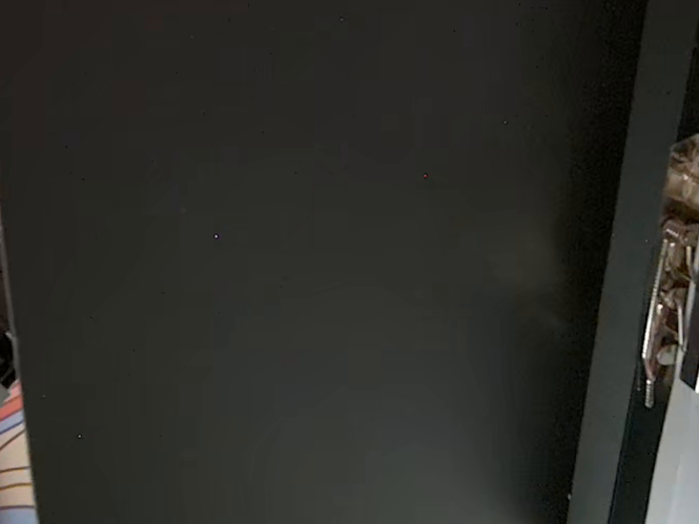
Prompt: Out of the metal spine clip at column 685, row 285 and the point at column 245, row 77, which one is the farther away? Format: JSON
Response: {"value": "metal spine clip at column 685, row 285"}

Prompt: What is the distance between the camera and the point at column 590, row 510 (m)? A rough figure will do. Format: JSON
Response: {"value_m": 0.35}

Prompt: Say the depth of the point at column 564, row 422. Report lengths in m. A rough figure will do. Format: JSON
Response: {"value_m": 0.33}

Prompt: Depth check: is the point at column 116, row 158 in front of the point at column 655, row 169 from the camera's point of view? Format: JSON
Response: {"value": true}

Prompt: What's the camera's distance to the point at column 219, row 158 (m)? A rough figure will do. Format: JSON
Response: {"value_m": 0.15}

Prompt: Guess how far the point at column 482, row 284 is from the lens. Report lengths in m. A rough figure will do. Format: JSON
Response: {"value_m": 0.25}

